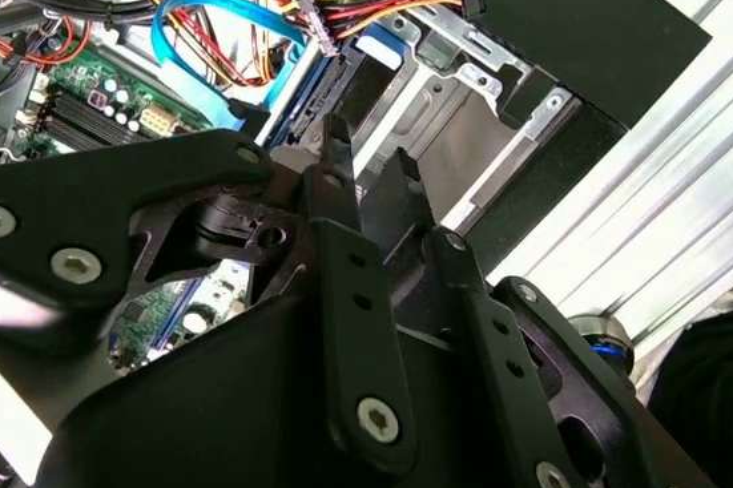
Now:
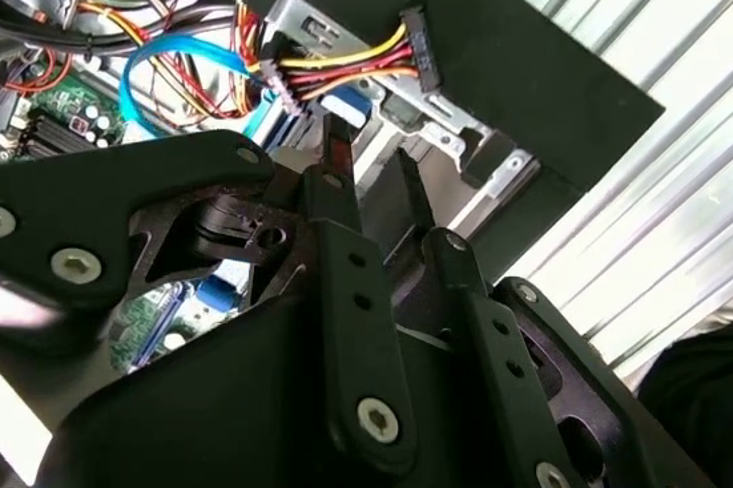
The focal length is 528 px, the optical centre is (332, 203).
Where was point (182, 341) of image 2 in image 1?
[202, 320]
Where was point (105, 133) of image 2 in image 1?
[124, 107]
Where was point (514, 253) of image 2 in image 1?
[553, 196]
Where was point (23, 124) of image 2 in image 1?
[41, 98]
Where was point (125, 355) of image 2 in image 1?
[144, 337]
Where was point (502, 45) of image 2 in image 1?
out of view
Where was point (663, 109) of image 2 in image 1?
[709, 38]
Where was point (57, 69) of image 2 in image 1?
[75, 43]
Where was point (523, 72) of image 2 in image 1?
[566, 1]
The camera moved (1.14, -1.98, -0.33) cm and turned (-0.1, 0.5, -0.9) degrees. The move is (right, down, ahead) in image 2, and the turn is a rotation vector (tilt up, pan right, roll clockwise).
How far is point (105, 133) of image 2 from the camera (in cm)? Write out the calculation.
In image 1: (124, 107)
Lens distortion: small
With the camera's turn undone = (124, 107) rotated by (0.1, -0.5, 0.9) degrees = (120, 102)
Disparity in y = 102 − 133 = -31 px
Pixels from centre = 102 − 203 = -101 px
Depth = (focal length × move down − pixels from centre × move ahead) / disparity = (528 × (-1.98) − (-101) × (-0.33)) / (-31) = (-1045.44 − 33.33) / (-31) = -1078.77 / (-31) = 34.8 cm
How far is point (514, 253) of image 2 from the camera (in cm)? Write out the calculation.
In image 1: (553, 196)
Lens distortion: small
With the camera's turn undone = (553, 196) rotated by (0.1, -0.5, 0.9) degrees = (548, 199)
Disparity in y = 199 − 253 = -54 px
Pixels from centre = 199 − 203 = -4 px
Depth = (focal length × move down − pixels from centre × move ahead) / disparity = (528 × (-1.98) − (-4) × (-0.33)) / (-54) = (-1045.44 − 1.32) / (-54) = -1046.76 / (-54) = 19.4 cm
